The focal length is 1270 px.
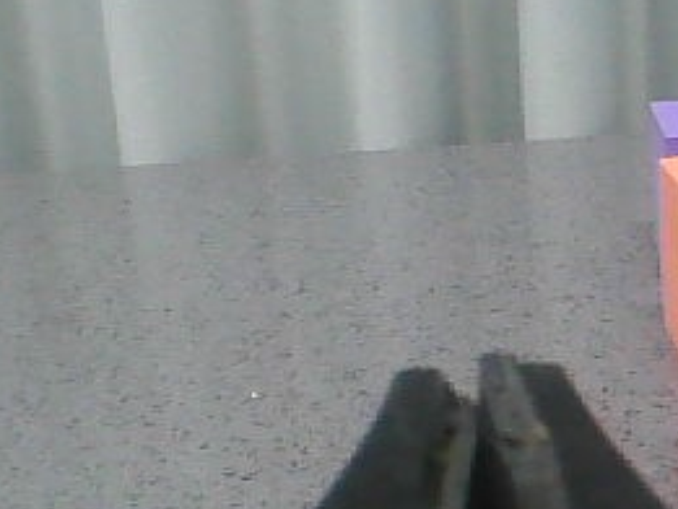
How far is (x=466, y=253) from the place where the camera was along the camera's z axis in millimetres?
540

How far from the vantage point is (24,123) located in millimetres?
774

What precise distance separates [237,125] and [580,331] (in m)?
0.36

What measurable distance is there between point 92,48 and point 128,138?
5.8 centimetres

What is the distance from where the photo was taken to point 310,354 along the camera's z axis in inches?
17.90

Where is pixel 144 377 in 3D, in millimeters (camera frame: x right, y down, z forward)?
(-66, 42, 451)

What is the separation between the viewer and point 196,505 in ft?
1.19

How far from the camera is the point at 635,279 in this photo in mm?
490

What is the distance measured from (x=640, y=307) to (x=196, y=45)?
1.189 feet

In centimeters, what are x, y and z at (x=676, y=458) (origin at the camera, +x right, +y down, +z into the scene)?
(9.5, 5.7, 35.5)

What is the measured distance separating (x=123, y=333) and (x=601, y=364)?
0.18 meters

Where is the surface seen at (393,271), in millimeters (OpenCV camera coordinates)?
(23, 7, 528)

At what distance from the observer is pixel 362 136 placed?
0.73m

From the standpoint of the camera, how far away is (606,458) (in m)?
0.10

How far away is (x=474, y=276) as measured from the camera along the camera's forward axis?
51.2 centimetres

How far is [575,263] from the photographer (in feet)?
1.68
